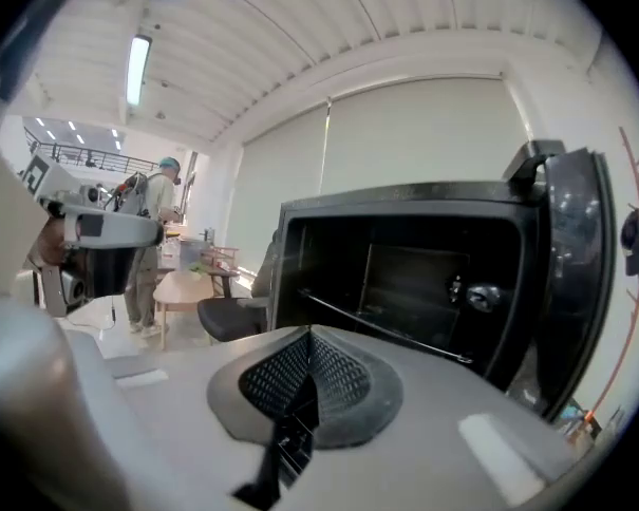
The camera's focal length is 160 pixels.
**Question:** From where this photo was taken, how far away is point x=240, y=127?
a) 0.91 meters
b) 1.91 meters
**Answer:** b

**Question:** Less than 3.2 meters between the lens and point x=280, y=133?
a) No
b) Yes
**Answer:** b

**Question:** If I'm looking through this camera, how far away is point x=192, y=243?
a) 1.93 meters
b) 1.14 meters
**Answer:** a

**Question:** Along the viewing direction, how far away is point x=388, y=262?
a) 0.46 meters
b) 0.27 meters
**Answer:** a

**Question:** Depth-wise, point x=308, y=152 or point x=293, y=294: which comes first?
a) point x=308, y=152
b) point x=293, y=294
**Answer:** b

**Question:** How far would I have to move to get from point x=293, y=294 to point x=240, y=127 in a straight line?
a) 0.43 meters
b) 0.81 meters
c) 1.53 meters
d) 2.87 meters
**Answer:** d

